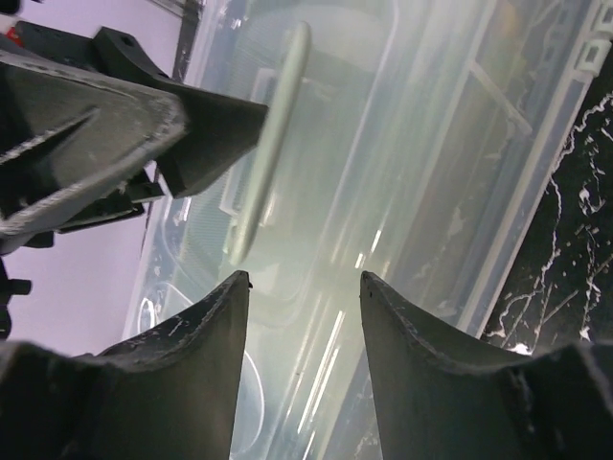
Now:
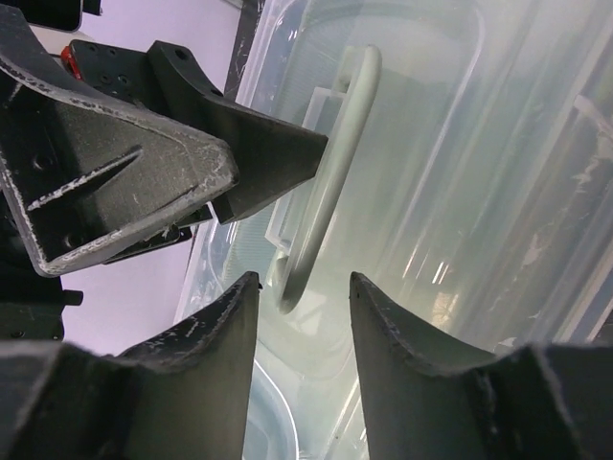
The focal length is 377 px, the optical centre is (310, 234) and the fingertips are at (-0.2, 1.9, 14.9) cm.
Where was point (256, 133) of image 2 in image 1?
[203, 107]
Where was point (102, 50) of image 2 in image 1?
[47, 32]
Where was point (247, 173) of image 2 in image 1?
[197, 147]
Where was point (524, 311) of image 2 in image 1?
[453, 277]
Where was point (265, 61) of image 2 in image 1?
[211, 50]
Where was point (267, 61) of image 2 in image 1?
[213, 49]
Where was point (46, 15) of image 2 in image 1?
out of view
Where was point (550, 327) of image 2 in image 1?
[463, 288]
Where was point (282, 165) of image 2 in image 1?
[229, 135]
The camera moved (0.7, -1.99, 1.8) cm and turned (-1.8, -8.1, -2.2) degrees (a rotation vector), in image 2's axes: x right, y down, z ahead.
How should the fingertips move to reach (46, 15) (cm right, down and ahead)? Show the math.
Same point in image 1: out of view, so can't triangulate
Estimated depth ~ 17.7 cm
Right of the camera ~ -12.6 cm
Down from the camera ~ -10.4 cm
Offset = (right, down, depth) - fingertips = (-12.6, -10.4, 17.7) - (-0.2, 1.9, 14.9) = (-12.4, -12.3, 2.8) cm
Between the fingers? no
